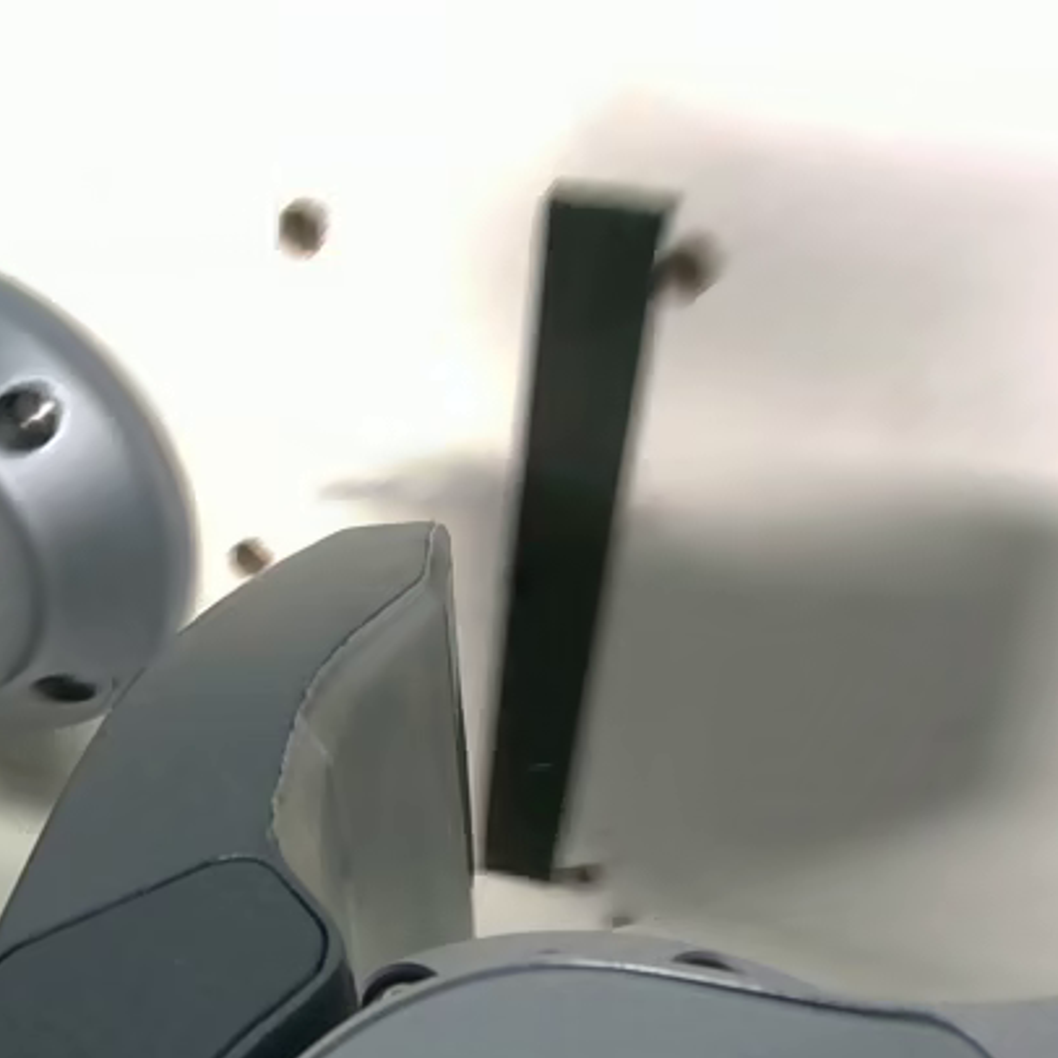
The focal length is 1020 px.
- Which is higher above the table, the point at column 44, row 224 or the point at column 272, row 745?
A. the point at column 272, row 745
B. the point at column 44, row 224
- A.
